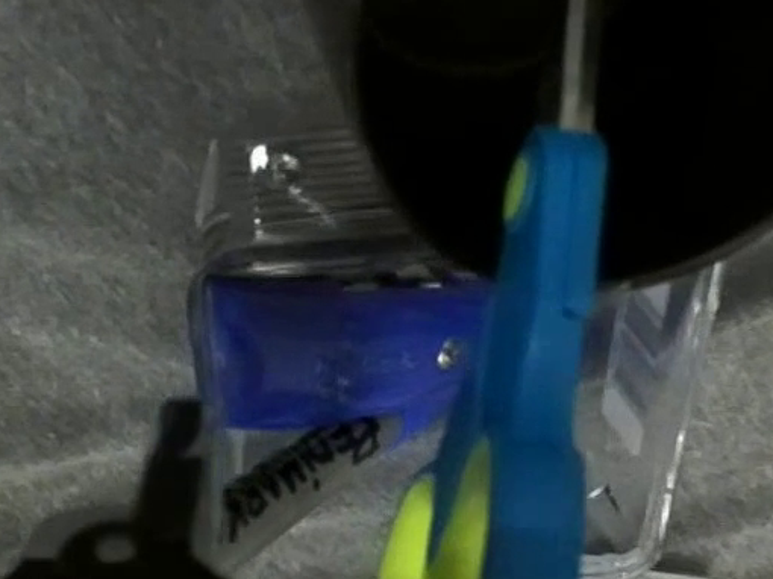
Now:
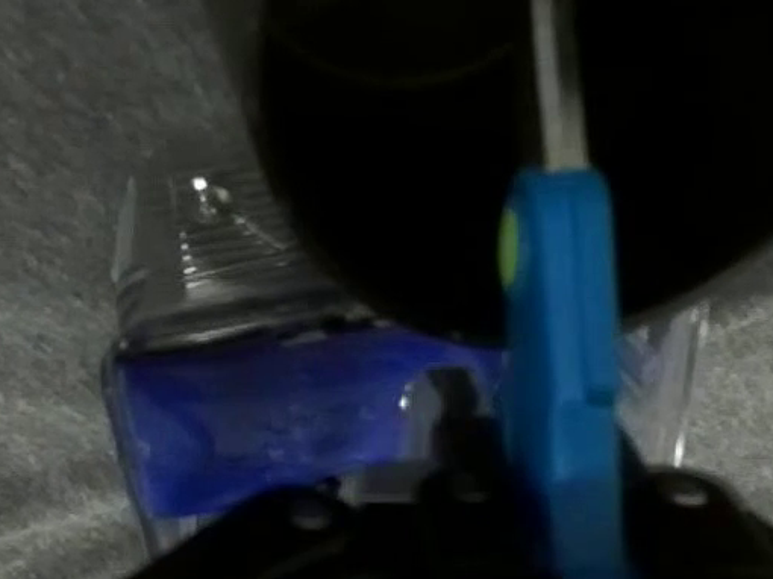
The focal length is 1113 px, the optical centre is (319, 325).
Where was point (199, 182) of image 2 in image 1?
[262, 156]
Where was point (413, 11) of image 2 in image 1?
[478, 7]
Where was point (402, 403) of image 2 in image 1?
[440, 359]
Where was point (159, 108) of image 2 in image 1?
[244, 79]
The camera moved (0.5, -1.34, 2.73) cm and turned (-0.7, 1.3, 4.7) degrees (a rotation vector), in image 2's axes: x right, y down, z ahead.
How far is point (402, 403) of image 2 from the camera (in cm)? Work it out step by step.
Same point in image 1: (440, 359)
Lens distortion: small
Corrected for the turn = (440, 359) rotated by (0.7, -1.3, -4.7) degrees = (416, 336)
Disparity in y = 336 - 403 = -67 px
Pixels from centre = 336 - 325 = 11 px
Depth = (focal length * move down - pixels from centre * move ahead) / disparity = (1113 * (-1.34) - 11 * 2.73) / (-67) = (-1491.42 - 30.03) / (-67) = -1521.45 / (-67) = 22.7 cm
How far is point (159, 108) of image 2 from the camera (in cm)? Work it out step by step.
Same point in image 1: (244, 79)
Lens distortion: small
Corrected for the turn = (244, 79) rotated by (0.7, -1.3, -4.7) degrees = (198, 72)
Disparity in x = 198 - 159 = 39 px
Pixels from centre = 198 - 319 = -121 px
Depth = (focal length * move right - pixels from centre * move ahead) / disparity = (1113 * 0.5 - (-121) * 2.73) / 39 = (556.5 - (-330.33)) / 39 = 886.83 / 39 = 22.7 cm
